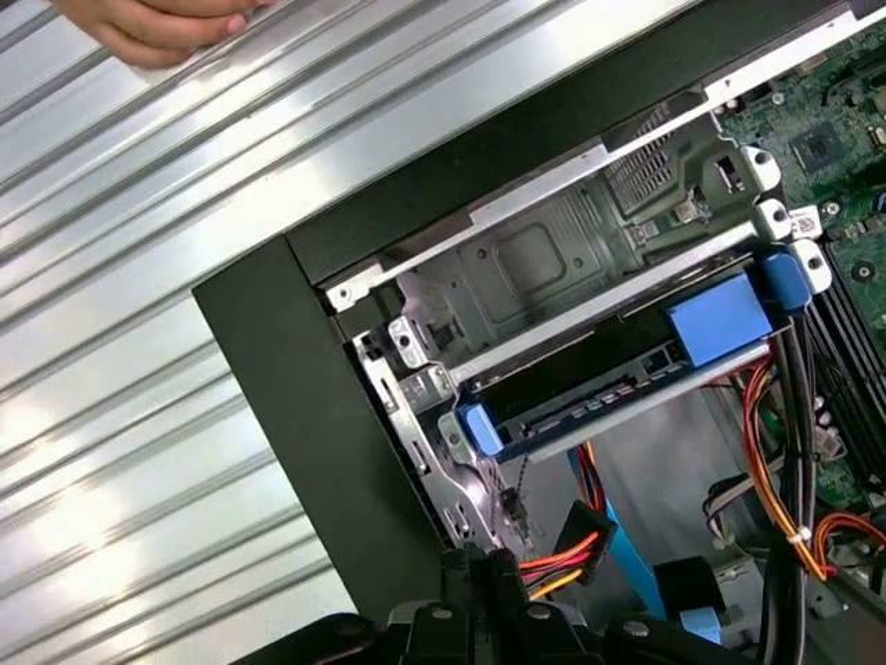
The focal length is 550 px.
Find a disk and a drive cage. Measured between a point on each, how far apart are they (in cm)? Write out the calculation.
Disk: pixel (582, 395), depth ~ 18.0 cm
Drive cage: pixel (540, 265), depth ~ 32.7 cm
Difference across the image ~ 6.4 cm
Depth difference = 32.7 - 18.0 = 14.7 cm
Distance = sqrt(difference across the image**2 + depth difference**2) = sqrt(6.4**2 + 14.7**2) = 16.0 cm
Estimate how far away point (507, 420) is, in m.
0.18
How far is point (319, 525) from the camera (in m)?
0.17
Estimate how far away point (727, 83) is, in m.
0.15
